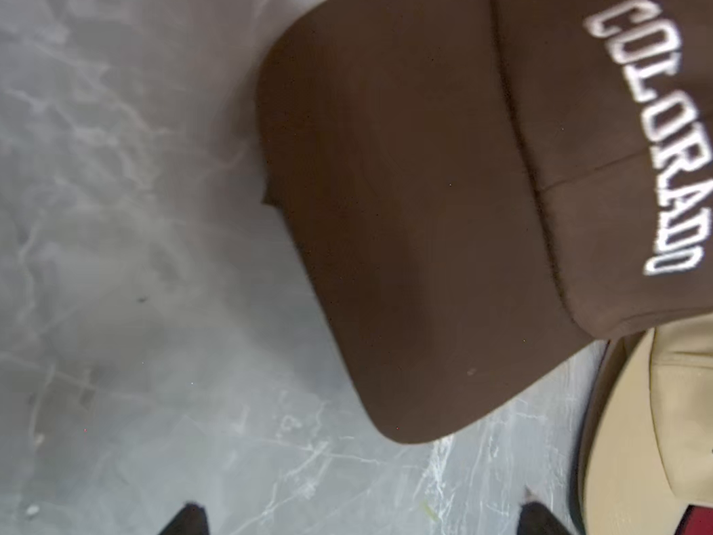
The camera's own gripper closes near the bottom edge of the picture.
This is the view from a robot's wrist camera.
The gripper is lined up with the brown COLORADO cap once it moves 62 mm right and 64 mm up.
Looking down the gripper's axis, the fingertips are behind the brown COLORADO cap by 69 mm.
